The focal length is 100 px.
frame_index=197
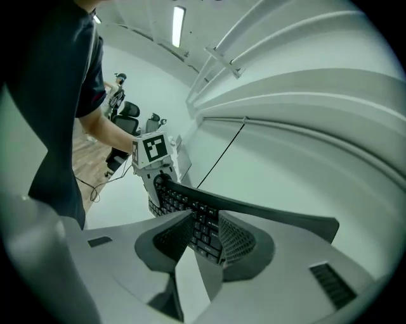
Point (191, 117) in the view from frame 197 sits 117 in from the camera.
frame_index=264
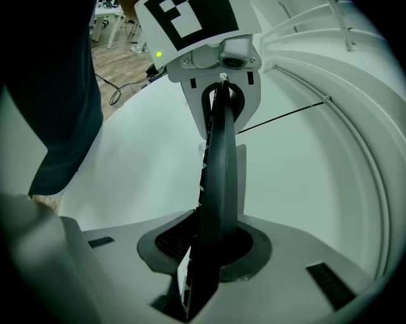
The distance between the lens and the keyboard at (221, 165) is 3 in.
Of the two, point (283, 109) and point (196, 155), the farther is point (283, 109).
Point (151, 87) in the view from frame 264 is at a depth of 16 in.
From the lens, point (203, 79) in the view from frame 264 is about 4 in away.
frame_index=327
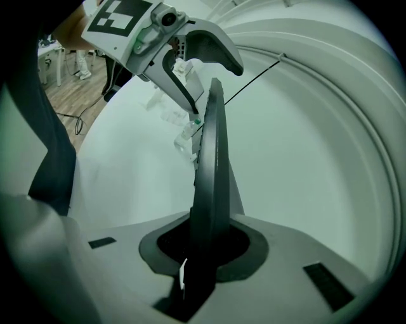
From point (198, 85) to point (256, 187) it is 40 in.
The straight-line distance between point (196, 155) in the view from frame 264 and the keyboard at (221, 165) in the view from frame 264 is 18 in.
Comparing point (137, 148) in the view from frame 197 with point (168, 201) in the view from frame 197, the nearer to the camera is point (137, 148) in the view from frame 197.
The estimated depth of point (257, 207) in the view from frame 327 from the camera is 20 in.
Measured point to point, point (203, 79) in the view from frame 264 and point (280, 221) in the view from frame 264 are 26 in apart.
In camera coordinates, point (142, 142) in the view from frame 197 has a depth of 7 in.
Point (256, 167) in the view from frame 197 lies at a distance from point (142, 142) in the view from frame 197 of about 30 in.
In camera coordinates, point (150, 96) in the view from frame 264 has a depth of 16 in.
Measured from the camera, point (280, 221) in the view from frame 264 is 16 in away.
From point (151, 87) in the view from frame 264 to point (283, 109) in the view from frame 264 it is 46 in.
